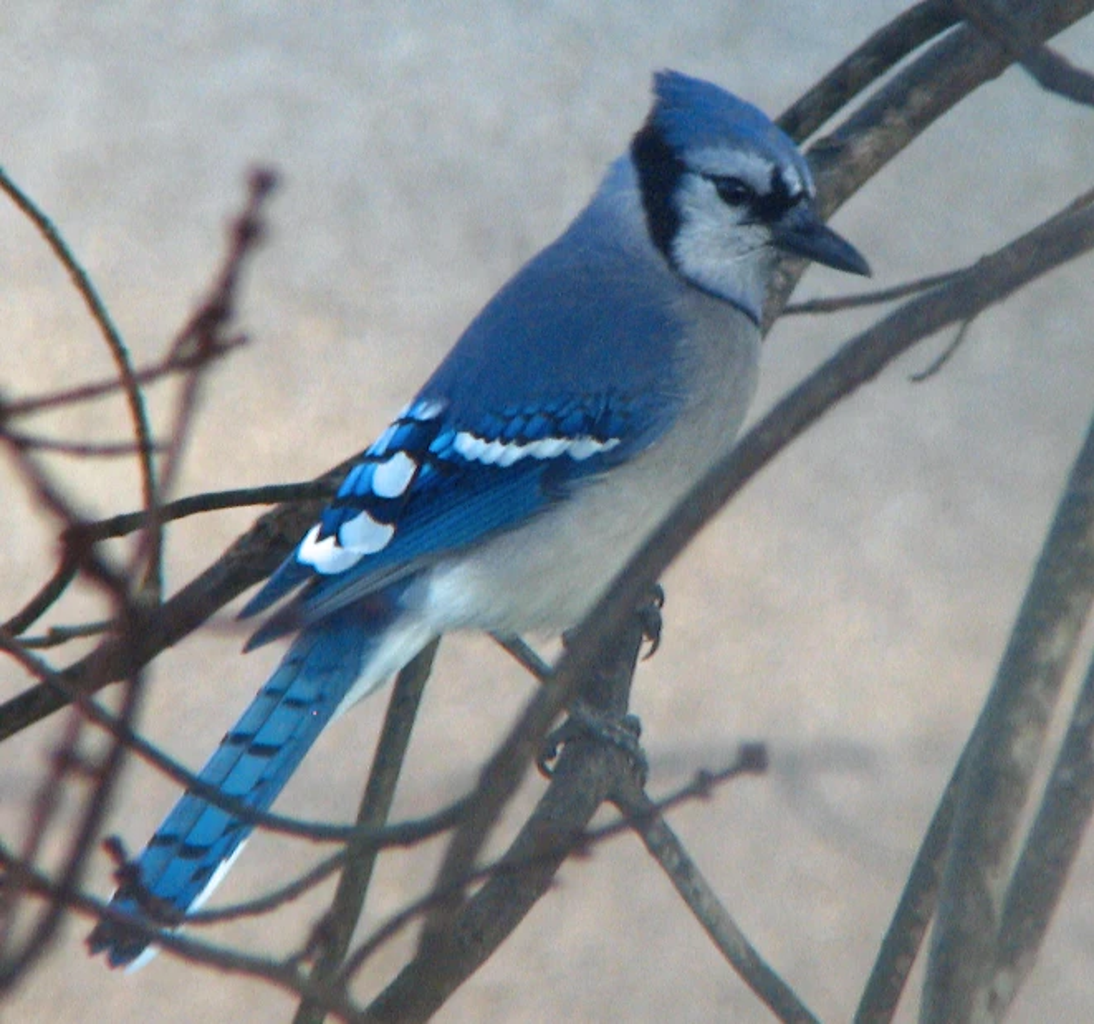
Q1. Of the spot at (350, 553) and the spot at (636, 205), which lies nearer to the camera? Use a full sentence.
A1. Comparing how far the spot at (350, 553) and the spot at (636, 205) are from the camera, the nearer is the spot at (350, 553).

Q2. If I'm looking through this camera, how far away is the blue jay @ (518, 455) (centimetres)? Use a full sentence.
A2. From the viewpoint of this photo, the blue jay @ (518, 455) is 57.2 cm away.

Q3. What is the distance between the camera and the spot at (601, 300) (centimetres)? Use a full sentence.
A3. The camera is separated from the spot at (601, 300) by 59.6 cm.

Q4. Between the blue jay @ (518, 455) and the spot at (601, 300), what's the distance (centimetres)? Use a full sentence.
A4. A straight line from the blue jay @ (518, 455) to the spot at (601, 300) would be 5.0 cm long.

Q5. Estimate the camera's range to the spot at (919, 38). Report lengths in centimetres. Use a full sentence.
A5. The distance from the camera to the spot at (919, 38) is 59.7 cm.

